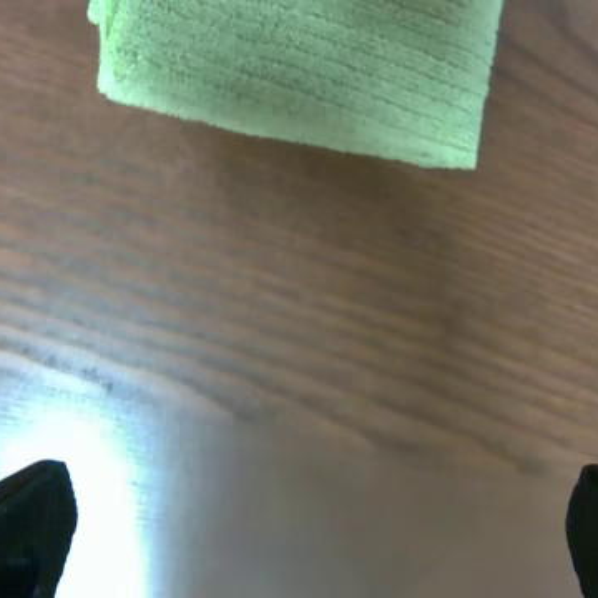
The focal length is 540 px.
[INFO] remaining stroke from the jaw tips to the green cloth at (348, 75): 16.4 cm.
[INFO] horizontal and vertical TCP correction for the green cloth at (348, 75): Right by 1.3 cm and up by 5.8 cm.
